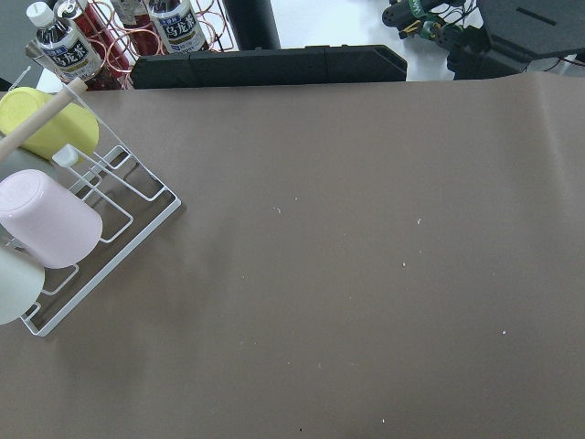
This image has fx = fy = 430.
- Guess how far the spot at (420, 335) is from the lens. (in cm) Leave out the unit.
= 43.7
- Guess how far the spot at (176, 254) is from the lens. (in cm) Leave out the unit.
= 51.3
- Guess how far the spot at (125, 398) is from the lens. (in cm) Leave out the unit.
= 45.5
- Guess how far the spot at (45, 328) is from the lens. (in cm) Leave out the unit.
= 48.9
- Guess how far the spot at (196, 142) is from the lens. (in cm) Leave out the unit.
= 57.6
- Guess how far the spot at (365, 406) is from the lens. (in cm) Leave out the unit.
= 41.9
